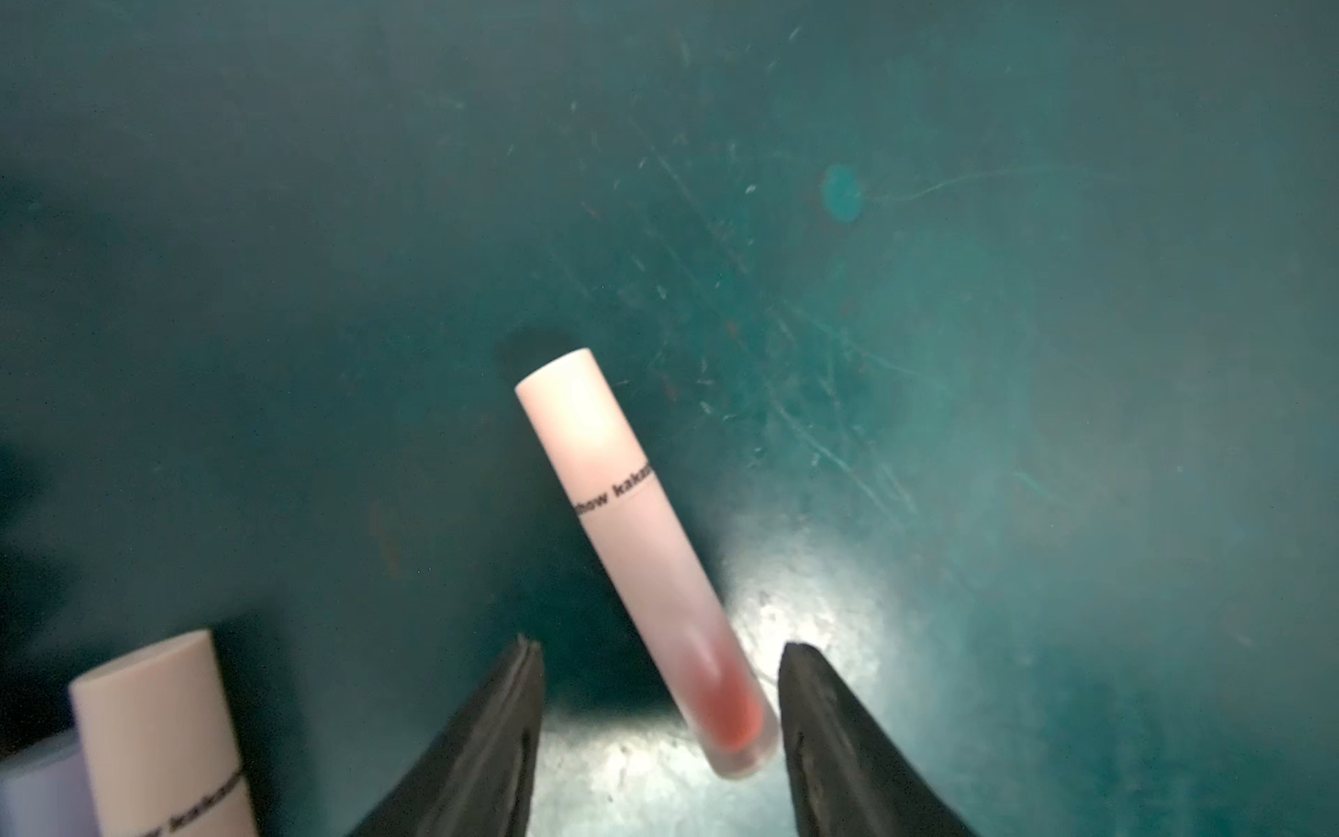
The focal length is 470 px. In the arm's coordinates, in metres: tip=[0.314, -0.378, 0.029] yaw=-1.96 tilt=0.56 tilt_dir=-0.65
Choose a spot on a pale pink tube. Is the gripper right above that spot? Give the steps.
Pale pink tube: at (621, 503)
Where the gripper would land: (660, 666)
Error right in the image ≈ -0.008 m
Error up in the image ≈ 0.031 m
Image right, in the arm's axes = (cos(yaw), sin(yaw)) = (cos(-1.96), sin(-1.96)) = (-0.379, -0.925)
Image up, in the arm's axes = (-sin(yaw), cos(yaw)) = (0.925, -0.379)
Move = error right · image right + error up · image up = -0.008 · (-0.379, -0.925) + 0.031 · (0.925, -0.379) = (0.032, -0.004) m
New position = tip + move = (0.314, -0.378) + (0.032, -0.004) = (0.346, -0.382) m
Length of the move = √(0.032² + (-0.004)²) = 0.032 m
Lined up (within 0.02 m)? 0.032 ≥ 0.02, so no
